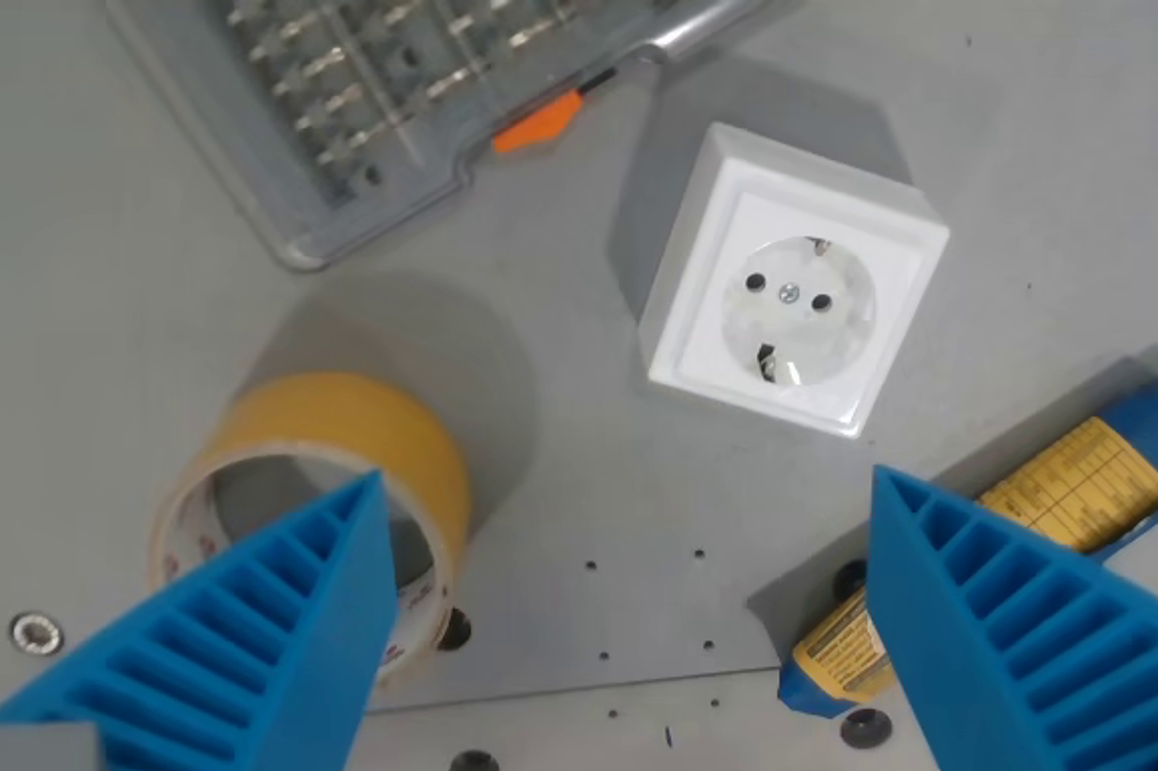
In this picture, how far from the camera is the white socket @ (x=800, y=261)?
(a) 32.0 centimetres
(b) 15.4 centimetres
a
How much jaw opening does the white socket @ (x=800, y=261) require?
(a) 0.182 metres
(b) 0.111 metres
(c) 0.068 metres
c
